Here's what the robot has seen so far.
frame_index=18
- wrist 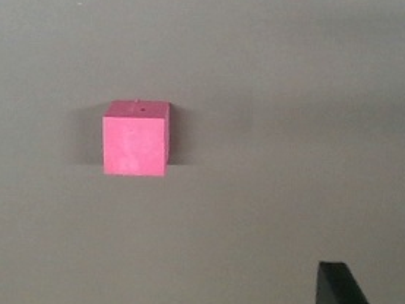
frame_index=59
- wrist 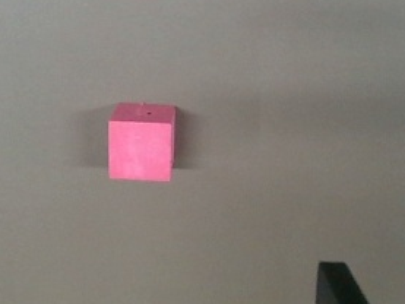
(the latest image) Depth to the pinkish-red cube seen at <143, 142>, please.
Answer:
21.3 in
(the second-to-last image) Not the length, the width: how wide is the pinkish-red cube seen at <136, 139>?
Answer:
2.6 in
